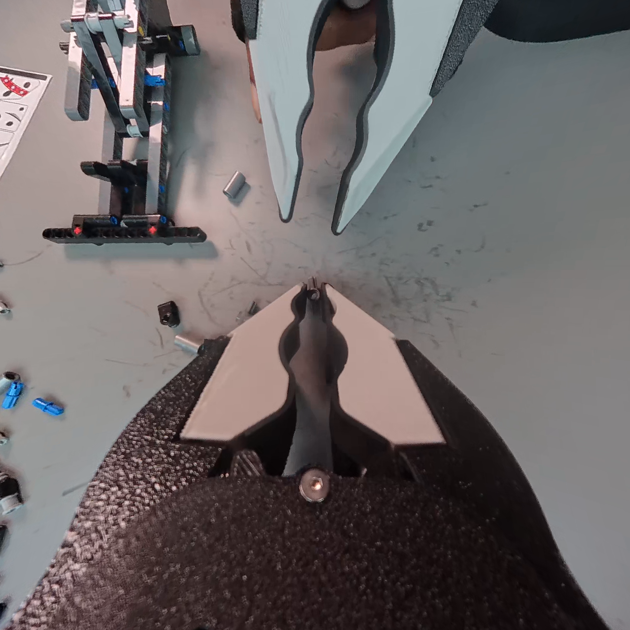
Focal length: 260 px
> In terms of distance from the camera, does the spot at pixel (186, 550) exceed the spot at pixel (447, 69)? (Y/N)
N
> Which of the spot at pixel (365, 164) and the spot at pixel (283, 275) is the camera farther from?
spot at pixel (283, 275)
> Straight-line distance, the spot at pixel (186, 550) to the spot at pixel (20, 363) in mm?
202
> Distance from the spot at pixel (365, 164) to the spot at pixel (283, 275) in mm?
75
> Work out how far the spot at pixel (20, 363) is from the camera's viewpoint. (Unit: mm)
164
